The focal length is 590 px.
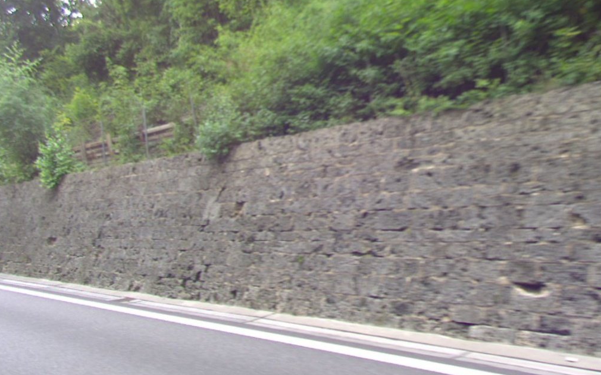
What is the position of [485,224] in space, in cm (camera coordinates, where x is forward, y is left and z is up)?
(721, -233, -44)

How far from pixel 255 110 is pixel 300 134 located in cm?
218

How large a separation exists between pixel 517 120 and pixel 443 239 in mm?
1765

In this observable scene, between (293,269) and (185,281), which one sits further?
(185,281)

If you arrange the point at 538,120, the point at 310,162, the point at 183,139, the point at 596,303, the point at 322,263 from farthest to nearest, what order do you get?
the point at 183,139 → the point at 310,162 → the point at 322,263 → the point at 538,120 → the point at 596,303

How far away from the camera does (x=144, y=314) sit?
35.4 feet

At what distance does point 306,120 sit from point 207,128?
12.4ft

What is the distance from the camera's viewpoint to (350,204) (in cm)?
916

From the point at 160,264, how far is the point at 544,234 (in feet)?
28.7

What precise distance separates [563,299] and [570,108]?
7.39 ft

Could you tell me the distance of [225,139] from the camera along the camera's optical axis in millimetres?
12125

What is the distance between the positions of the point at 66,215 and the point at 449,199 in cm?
1345

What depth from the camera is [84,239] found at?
1663 cm

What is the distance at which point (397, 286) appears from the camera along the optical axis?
7976 mm

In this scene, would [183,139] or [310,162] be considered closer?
[310,162]

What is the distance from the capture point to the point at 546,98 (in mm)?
7060

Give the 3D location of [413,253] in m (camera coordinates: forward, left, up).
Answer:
(7.94, -1.55, -0.87)

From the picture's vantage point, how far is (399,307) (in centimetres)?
786

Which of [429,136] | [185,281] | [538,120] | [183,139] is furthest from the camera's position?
[183,139]

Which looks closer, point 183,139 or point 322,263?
point 322,263

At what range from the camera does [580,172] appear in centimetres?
643

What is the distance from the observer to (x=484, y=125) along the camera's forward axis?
25.0 feet

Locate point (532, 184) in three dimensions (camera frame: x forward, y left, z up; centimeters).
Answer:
(679, -277, 4)
